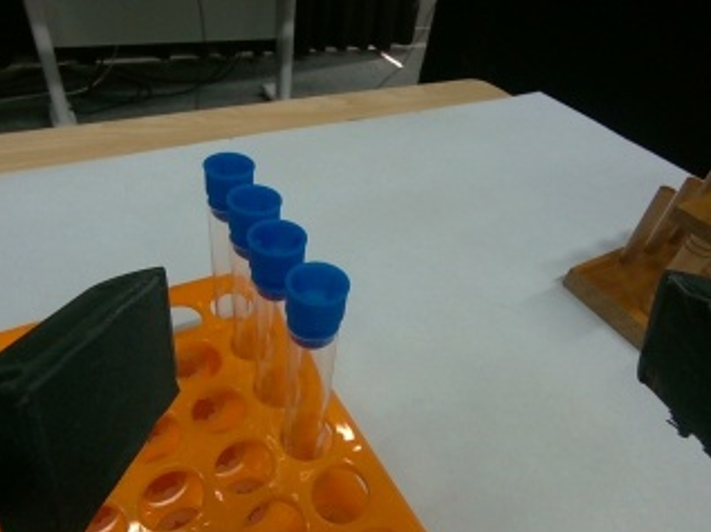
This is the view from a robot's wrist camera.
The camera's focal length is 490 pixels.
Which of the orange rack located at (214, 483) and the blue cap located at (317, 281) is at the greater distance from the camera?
orange rack
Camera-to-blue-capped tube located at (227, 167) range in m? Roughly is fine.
0.16
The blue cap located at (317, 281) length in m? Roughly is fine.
0.02
